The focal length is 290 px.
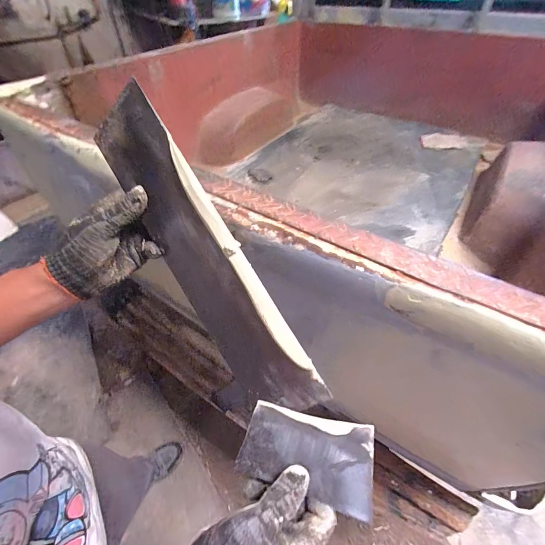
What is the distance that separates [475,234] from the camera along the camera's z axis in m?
0.912

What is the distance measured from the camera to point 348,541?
1051mm

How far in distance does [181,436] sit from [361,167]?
1359 millimetres

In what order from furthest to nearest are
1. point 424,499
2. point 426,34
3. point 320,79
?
point 320,79 > point 426,34 > point 424,499

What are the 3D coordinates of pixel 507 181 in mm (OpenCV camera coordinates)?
(708, -276, 876)

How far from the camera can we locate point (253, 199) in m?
0.423

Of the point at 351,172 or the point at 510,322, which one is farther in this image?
the point at 351,172

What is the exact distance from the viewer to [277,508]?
23.6 cm

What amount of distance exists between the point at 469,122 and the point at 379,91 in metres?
0.417

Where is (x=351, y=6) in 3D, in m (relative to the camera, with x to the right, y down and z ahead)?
(0.286, -0.967, 1.055)

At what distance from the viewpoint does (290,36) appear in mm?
1224

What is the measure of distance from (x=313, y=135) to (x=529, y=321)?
1.338 m

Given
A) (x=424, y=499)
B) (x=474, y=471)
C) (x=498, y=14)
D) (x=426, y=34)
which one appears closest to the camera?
(x=474, y=471)

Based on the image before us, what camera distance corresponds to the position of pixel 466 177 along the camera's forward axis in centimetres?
111.0

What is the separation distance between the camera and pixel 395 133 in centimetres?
134.1

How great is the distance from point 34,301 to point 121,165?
16.7cm

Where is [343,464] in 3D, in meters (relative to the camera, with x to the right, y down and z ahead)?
(0.061, 0.164, 0.249)

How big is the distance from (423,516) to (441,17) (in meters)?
1.526

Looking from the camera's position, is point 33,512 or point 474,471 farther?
point 474,471

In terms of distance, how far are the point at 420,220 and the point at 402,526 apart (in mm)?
1115

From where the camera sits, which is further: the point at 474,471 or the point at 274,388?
the point at 474,471

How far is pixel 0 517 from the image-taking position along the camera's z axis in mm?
265

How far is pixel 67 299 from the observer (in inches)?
12.20
